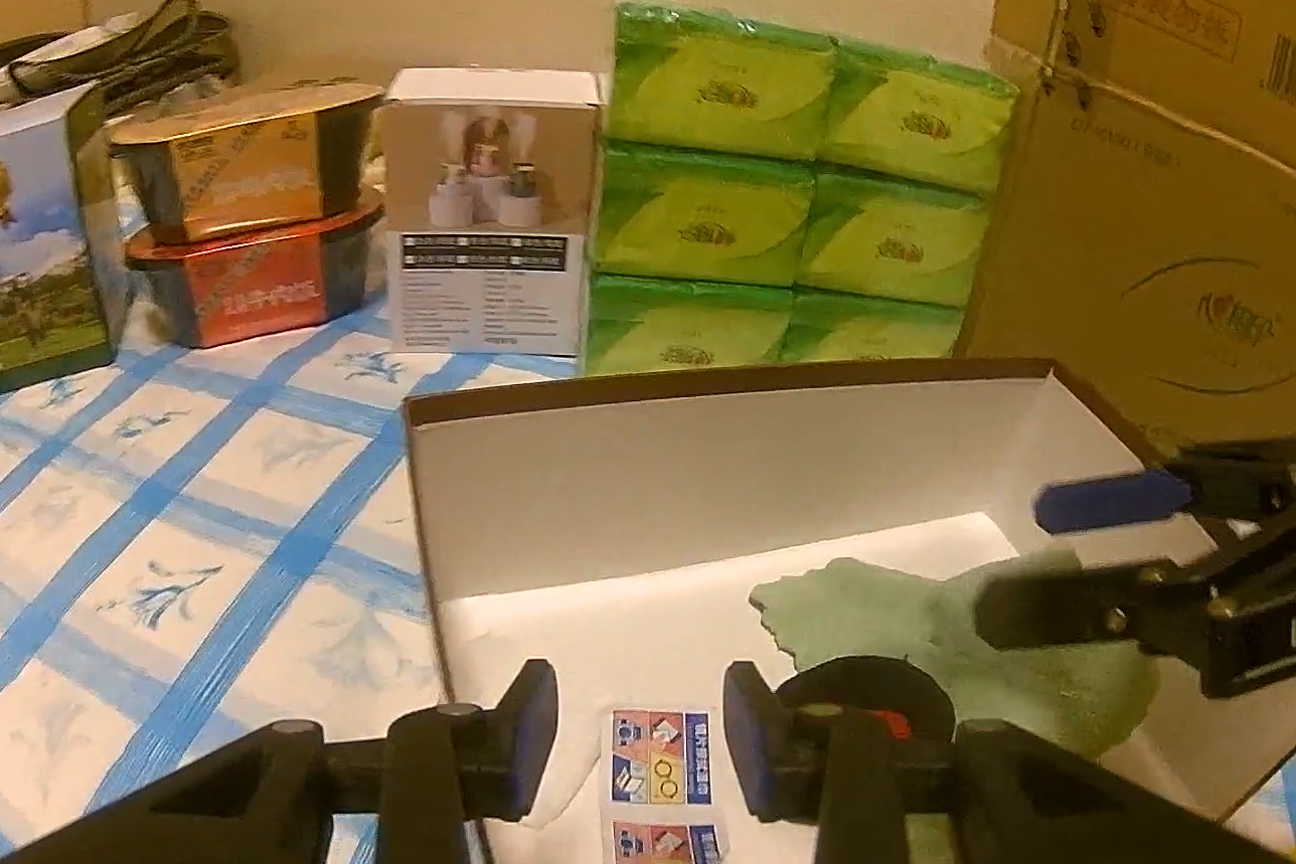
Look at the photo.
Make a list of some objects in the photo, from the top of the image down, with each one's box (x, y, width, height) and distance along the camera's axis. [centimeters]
- green tissue pack: [608, 2, 228, 159]; 38.1 cm
- green tissue pack: [820, 40, 197, 154]; 40.1 cm
- white product box: [382, 68, 219, 288]; 42.9 cm
- green tissue pack: [594, 142, 221, 146]; 42.7 cm
- green tissue pack: [796, 171, 193, 136]; 44.8 cm
- red instant food bowl: [127, 191, 256, 156]; 46.0 cm
- green tissue pack: [584, 276, 209, 98]; 46.9 cm
- green tissue pack: [780, 289, 184, 73]; 48.4 cm
- green cloth: [750, 550, 408, 209]; 27.1 cm
- small printed packet: [610, 708, 102, 98]; 29.4 cm

